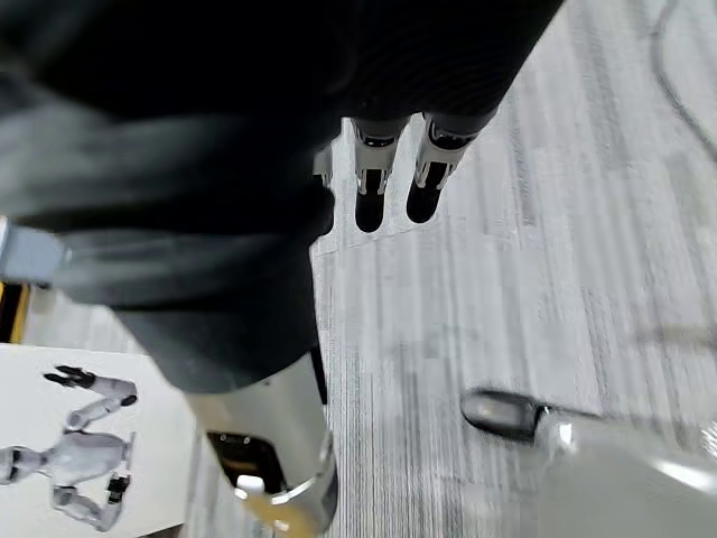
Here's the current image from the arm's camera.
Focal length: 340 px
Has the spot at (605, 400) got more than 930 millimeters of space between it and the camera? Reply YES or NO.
NO.
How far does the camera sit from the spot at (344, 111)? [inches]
2.6 inches.
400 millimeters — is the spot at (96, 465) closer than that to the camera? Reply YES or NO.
NO.
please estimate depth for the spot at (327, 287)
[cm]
81.6 centimeters.
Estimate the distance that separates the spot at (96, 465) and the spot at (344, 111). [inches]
38.4 inches.
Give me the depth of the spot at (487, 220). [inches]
24.4 inches.
